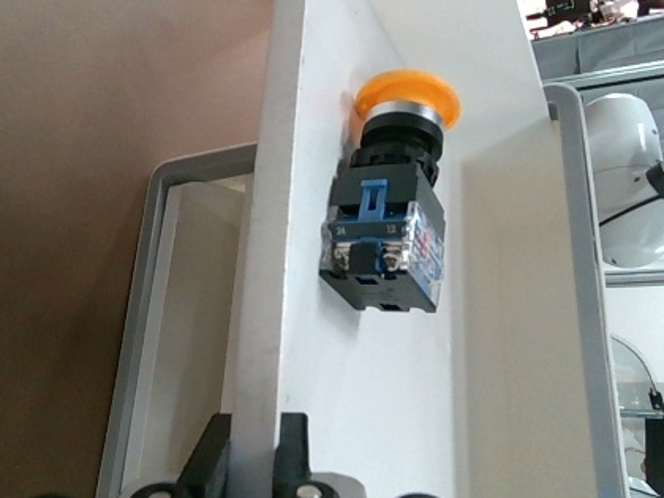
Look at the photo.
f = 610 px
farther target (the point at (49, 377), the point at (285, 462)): the point at (49, 377)
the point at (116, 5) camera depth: 0.411 m
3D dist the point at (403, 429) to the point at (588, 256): 0.128 m
